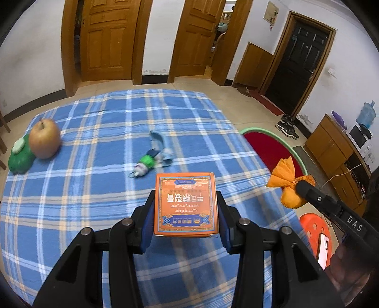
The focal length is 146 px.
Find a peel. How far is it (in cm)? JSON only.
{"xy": [288, 183], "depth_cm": 14.9}
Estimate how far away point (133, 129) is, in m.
0.260
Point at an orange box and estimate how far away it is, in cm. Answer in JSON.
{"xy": [186, 204], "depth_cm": 9.6}
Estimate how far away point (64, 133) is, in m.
0.216
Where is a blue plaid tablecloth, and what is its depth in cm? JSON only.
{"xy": [94, 201], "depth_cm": 15.9}
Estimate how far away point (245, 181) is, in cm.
23.7
